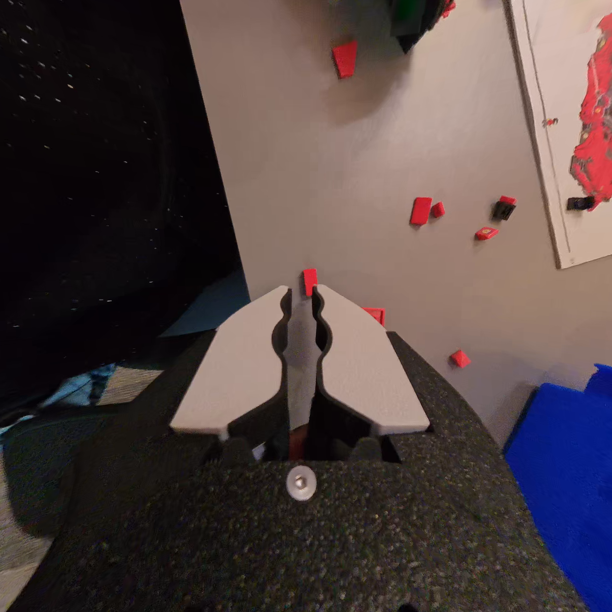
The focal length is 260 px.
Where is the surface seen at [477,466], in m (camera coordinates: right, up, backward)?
(0.038, -0.035, -0.057)

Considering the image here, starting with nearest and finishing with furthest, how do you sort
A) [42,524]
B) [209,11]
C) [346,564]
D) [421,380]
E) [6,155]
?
[346,564], [421,380], [6,155], [209,11], [42,524]

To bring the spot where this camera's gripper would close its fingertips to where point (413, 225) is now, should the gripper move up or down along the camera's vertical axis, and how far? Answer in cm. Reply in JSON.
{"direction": "up", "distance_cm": 4.2}

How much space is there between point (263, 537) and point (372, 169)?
17.5 cm

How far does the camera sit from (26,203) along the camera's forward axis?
0.438ft

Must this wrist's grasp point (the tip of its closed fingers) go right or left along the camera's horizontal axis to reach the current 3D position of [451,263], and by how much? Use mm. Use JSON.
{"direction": "right", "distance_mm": 95}

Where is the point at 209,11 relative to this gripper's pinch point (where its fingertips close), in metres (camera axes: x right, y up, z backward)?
(-0.053, 0.158, -0.001)

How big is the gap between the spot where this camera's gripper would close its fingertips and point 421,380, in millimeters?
83

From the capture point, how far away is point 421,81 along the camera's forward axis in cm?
15.6

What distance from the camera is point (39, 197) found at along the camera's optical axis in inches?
5.37

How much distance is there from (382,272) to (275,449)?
0.132 m

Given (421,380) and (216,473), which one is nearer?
(216,473)

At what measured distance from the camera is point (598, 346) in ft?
0.578

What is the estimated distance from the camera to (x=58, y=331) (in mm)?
188

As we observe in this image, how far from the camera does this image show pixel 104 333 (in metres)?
0.219

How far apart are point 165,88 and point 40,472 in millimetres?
287

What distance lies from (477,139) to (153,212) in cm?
22.2

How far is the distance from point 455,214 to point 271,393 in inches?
6.37

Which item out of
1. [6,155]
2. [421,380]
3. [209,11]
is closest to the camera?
[421,380]

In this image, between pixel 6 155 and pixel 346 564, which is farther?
pixel 6 155

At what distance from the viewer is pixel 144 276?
20.7 cm

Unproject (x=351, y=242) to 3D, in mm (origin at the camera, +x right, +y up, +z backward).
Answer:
(29, 40, -160)

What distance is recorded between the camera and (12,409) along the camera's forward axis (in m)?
0.228

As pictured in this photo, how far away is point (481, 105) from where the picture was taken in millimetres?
160

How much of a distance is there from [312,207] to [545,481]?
0.205 m

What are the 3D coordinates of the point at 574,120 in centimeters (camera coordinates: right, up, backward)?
(17.1, 11.8, -16.3)

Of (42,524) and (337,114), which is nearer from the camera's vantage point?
(337,114)
